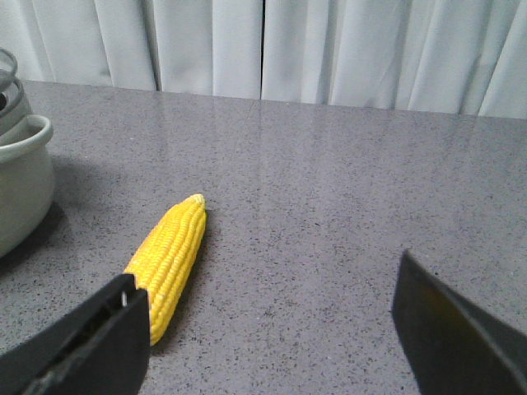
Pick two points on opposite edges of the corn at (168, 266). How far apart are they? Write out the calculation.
True size: about 4.8 cm
Edge pixels: (136, 252), (189, 275)
Size in the image = sqrt((189 - 136)^2 + (275 - 252)^2) = 58 px
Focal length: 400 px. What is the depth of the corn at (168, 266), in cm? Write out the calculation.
Depth = focal length * true size / size in the image = 400 * 4.8 / 58 = 33.1 cm
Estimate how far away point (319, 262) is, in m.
0.398
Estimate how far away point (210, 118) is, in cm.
67.7
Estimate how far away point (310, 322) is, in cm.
33.9
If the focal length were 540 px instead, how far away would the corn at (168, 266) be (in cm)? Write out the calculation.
Depth = focal length * true size / size in the image = 540 * 4.8 / 58 = 44.7 cm
